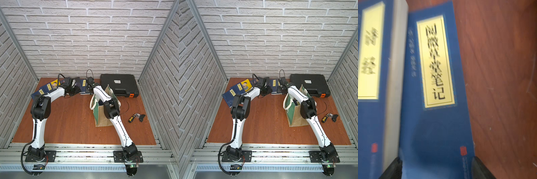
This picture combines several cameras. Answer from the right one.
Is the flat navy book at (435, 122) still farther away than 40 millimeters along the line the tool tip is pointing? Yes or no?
no
